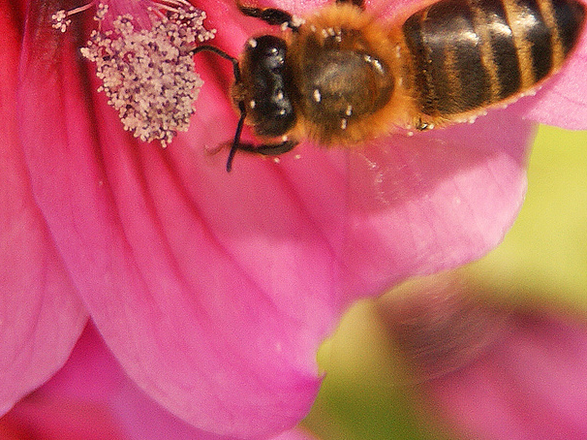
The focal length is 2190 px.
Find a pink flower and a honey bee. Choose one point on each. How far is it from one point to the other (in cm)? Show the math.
Pink flower: pixel (115, 144), depth ≈ 7.7 cm
Honey bee: pixel (387, 56), depth ≈ 8.0 cm
Difference in the image plane ≈ 1.0 cm
Depth difference = 8.0 − 7.7 = 0.3 cm
Straight-line distance = √(difference in the image plane² + depth difference²) = √(1.0² + 0.3²) = 1.0 cm
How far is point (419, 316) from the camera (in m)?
0.102
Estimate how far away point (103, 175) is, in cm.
7.6
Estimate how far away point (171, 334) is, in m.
0.073
